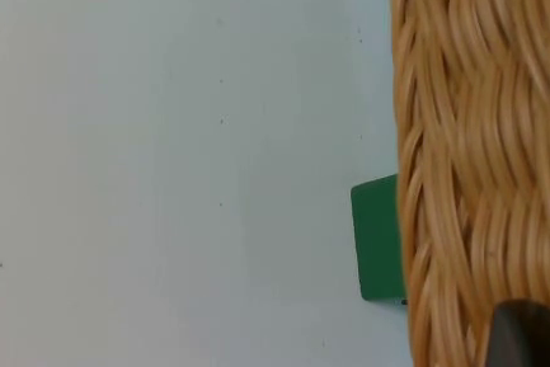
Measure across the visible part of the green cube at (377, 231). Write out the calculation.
Actual span ≈ 5.3 cm
Endpoints: (373, 181), (383, 301)
Span in pixels = √((383 - 373)² + (301 - 181)²) = 120 px
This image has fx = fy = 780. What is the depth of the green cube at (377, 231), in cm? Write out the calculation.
Depth = focal length · actual span / span in pixels = 780 · 5.3 / 120 = 34.5 cm
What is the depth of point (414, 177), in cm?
14.5
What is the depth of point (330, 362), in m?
0.334
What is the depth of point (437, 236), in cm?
13.5
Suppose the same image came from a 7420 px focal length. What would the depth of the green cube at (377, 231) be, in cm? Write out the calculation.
Depth = focal length · actual span / span in pixels = 7420 · 5.3 / 120 = 327.7 cm
